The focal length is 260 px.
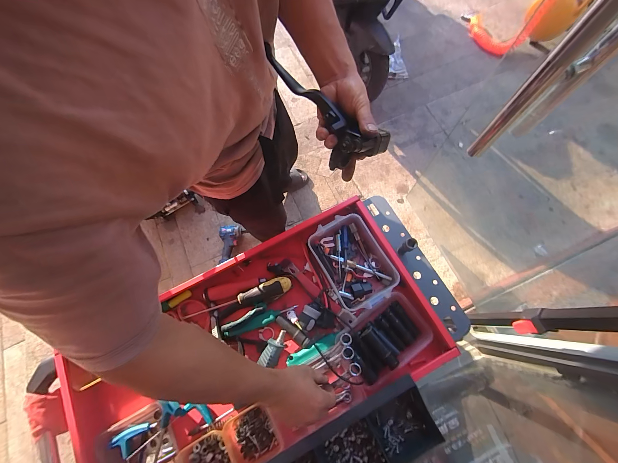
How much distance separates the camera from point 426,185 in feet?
4.331

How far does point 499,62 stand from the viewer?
1433 mm

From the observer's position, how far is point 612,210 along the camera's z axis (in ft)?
3.959

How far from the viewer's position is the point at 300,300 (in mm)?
533

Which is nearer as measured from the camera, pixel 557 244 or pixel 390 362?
pixel 390 362

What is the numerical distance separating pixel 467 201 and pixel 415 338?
103.1 cm

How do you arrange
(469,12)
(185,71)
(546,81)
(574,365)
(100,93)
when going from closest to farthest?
1. (100,93)
2. (185,71)
3. (546,81)
4. (574,365)
5. (469,12)

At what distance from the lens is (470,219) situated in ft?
4.100

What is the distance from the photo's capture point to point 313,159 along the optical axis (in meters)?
1.378

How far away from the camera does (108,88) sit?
0.527 feet

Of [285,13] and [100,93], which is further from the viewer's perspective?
[285,13]

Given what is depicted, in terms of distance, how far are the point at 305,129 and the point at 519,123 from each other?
3.344ft

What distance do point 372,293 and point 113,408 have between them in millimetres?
538

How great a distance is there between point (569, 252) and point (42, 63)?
170.2cm

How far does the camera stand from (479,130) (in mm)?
1312

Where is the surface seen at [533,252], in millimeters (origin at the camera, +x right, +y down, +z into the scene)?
(1037, 99, 1198)

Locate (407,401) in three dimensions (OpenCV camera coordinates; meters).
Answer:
(0.184, 0.318, 0.485)

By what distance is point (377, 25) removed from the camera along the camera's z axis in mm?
1162

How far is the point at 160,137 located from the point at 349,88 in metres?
0.266

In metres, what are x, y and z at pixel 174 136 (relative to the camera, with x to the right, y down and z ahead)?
(-0.117, -0.083, 0.227)

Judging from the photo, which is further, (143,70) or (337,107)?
(337,107)

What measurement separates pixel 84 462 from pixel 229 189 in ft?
1.678

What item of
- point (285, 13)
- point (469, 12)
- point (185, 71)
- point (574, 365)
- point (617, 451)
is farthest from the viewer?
point (469, 12)
